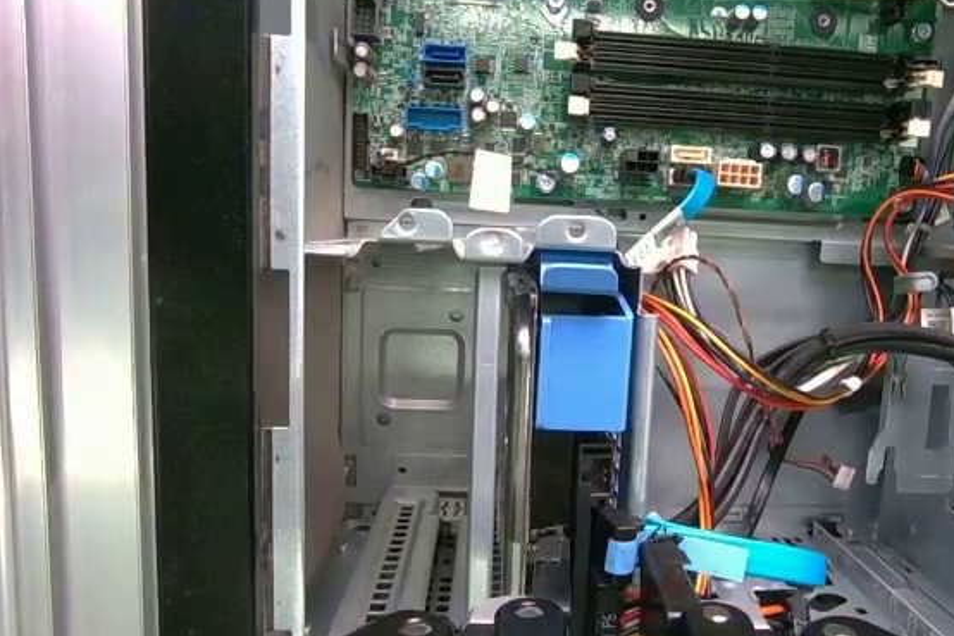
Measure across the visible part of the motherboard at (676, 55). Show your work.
True size ≈ 24.8 cm
Edges: (353, 55), (930, 55)
Size in pixels = 930 − 353 = 577 px
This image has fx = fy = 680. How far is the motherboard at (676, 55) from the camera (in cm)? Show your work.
Distance = focal length × true size ÷ size in pixels = 680 × 24.8 ÷ 577 = 29.2 cm
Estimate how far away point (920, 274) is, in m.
0.278
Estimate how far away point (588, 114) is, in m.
0.282
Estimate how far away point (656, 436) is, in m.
0.321
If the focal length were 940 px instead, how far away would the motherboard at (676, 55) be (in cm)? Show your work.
Distance = focal length × true size ÷ size in pixels = 940 × 24.8 ÷ 577 = 40.4 cm
